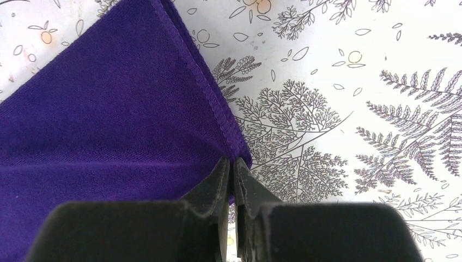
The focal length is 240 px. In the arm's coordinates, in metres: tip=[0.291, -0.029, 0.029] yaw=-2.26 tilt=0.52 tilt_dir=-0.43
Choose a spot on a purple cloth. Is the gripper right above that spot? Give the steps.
Purple cloth: pixel (119, 129)
Spot straight below the gripper: (235, 150)
Error right in the picture ≈ -0.093 m
Error up in the picture ≈ 0.008 m
Picture right, in the arm's axes = (cos(yaw), sin(yaw)) = (cos(-2.26), sin(-2.26)) = (-0.636, -0.772)
Picture up, in the arm's axes = (-sin(yaw), cos(yaw)) = (0.772, -0.636)
Move = error right × picture right + error up × picture up = -0.093 × (-0.636, -0.772) + 0.008 × (0.772, -0.636) = (0.065, 0.067) m
Goal = tip + move = (0.291, -0.029) + (0.065, 0.067) = (0.356, 0.038) m
Length of the move = √(0.065² + 0.067²) = 0.093 m
Lined up (within 0.02 m)? 0.093 ≥ 0.02, so no
